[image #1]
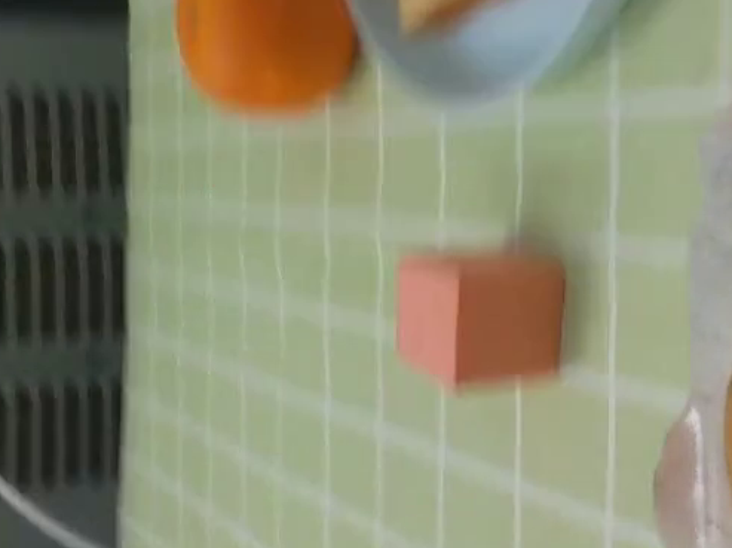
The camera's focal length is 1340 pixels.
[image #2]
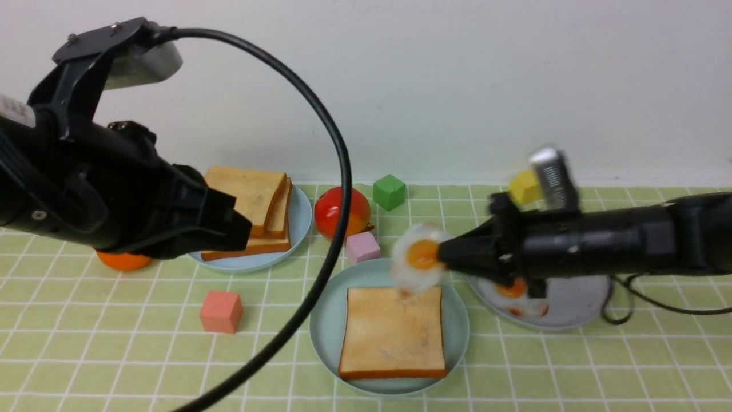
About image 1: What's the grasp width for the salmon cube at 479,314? 2.0in
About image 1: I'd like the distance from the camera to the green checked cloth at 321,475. 21.4in
